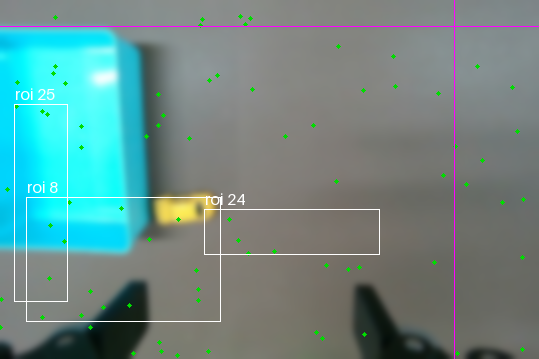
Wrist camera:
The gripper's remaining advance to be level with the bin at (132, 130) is 38.4 centimetres.
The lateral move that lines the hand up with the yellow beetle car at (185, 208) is 13.8 centimetres to the left.
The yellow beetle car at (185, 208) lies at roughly 58.5 centimetres from the camera.
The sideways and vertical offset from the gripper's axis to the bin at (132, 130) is 20.7 centimetres to the left and 9.1 centimetres up.
